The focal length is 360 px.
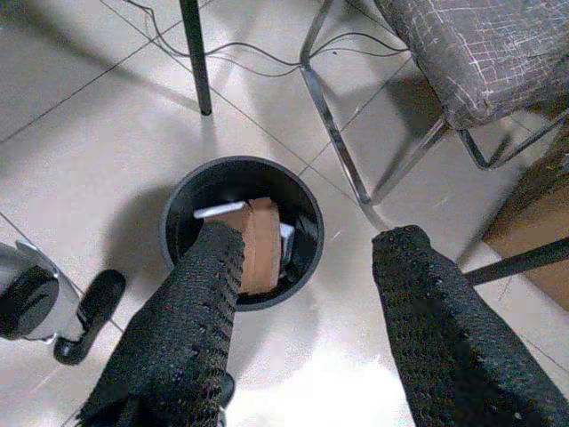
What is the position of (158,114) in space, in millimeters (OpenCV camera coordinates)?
(-297, -224, 842)

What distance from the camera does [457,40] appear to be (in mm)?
485

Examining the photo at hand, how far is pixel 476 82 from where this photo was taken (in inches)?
18.46

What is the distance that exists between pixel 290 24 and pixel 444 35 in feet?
2.04

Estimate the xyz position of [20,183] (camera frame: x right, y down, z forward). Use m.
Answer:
(-0.544, -0.054, 0.737)

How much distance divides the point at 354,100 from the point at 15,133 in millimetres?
787

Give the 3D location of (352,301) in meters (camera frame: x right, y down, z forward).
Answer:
(0.138, 0.189, 0.748)

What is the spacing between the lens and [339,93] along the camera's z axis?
940mm

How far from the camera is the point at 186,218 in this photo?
0.61 meters

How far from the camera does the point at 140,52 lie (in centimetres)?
91.4

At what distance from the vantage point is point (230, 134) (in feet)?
2.78

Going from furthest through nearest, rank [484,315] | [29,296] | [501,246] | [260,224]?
[501,246] > [260,224] > [29,296] > [484,315]

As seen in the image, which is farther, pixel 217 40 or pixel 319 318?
pixel 217 40

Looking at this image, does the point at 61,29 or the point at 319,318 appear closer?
the point at 319,318

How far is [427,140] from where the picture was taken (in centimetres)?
58.1

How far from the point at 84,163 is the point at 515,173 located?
1029 millimetres

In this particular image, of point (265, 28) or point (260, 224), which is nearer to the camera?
point (260, 224)

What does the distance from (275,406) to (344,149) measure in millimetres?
578

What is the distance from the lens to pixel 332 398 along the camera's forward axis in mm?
682

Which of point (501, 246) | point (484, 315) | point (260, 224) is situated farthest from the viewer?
point (501, 246)

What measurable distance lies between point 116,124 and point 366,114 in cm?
60.4

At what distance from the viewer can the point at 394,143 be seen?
90.5cm

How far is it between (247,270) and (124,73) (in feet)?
2.01
